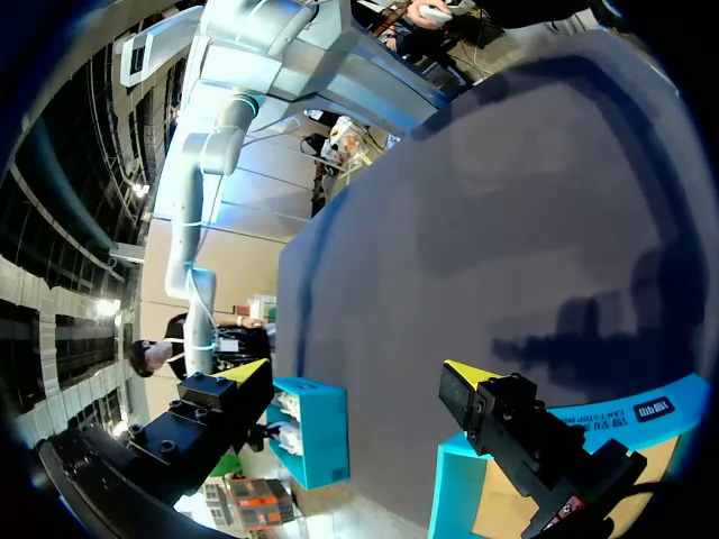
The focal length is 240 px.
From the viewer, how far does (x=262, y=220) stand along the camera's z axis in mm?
2350

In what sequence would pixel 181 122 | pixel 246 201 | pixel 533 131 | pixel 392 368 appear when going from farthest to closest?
pixel 246 201, pixel 181 122, pixel 392 368, pixel 533 131

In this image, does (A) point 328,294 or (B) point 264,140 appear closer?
(A) point 328,294

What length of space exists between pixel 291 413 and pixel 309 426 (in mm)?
180

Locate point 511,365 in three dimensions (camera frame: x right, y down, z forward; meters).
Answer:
(0.228, 0.133, 0.279)

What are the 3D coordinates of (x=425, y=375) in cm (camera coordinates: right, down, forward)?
(12.8, 19.0, 40.8)

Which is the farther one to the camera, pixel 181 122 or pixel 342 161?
pixel 342 161

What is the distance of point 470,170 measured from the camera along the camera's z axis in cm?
38.5

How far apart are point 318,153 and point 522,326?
299.5cm

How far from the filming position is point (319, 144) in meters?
2.60

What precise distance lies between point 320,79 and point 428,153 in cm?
44.2

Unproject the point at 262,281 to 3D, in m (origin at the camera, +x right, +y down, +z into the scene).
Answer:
(-0.956, 0.062, 2.261)

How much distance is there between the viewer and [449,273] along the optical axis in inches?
15.90

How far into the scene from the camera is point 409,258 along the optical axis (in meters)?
0.49

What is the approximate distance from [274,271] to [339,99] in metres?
1.94

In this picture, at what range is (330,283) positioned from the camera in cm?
75.5

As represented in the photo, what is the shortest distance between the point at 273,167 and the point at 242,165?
1.298 ft

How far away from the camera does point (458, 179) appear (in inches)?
16.01

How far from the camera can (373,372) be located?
1.719 feet

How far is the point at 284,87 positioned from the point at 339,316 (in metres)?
0.71

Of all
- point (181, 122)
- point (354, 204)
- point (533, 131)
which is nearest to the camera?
point (533, 131)

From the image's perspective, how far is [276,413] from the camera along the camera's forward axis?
0.77 metres

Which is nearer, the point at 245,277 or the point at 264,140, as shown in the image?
the point at 245,277
